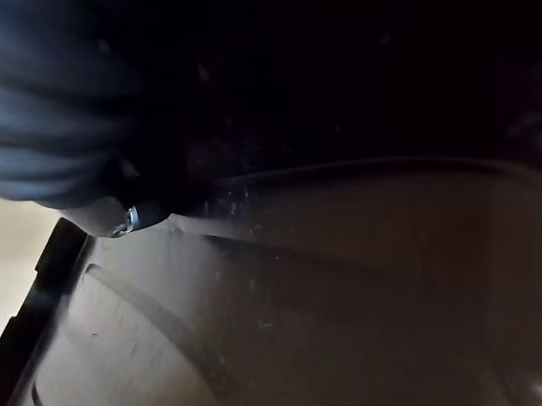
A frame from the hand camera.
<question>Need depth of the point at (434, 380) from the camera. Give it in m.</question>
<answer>0.070</answer>
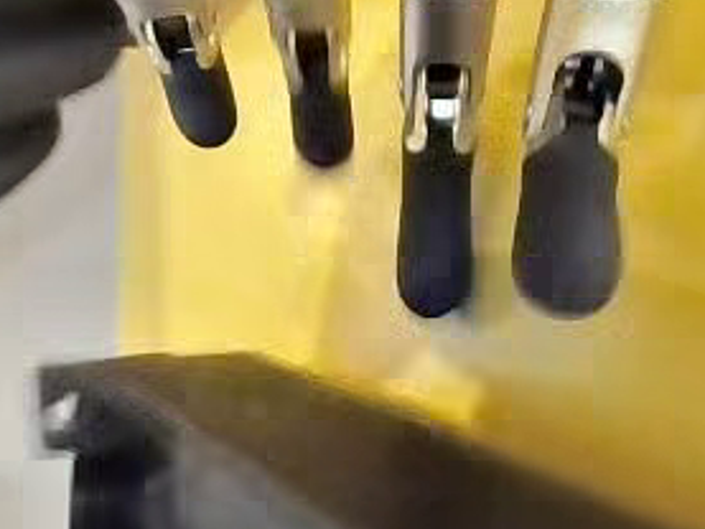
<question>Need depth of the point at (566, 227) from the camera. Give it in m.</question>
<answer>0.124</answer>
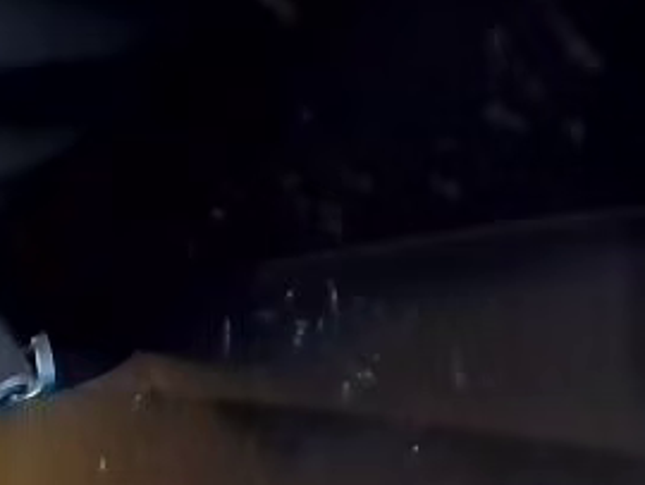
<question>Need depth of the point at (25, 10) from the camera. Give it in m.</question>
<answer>0.085</answer>
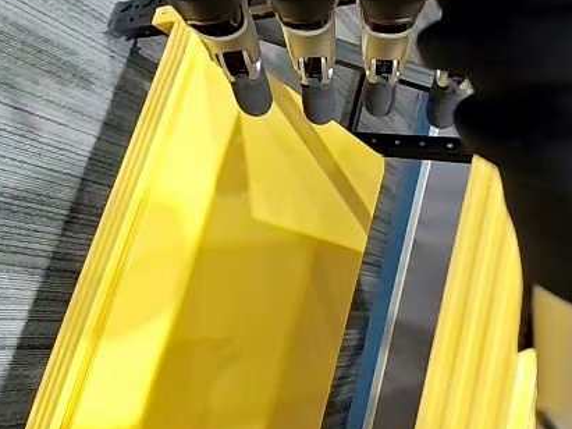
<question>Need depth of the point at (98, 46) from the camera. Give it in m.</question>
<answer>0.568</answer>
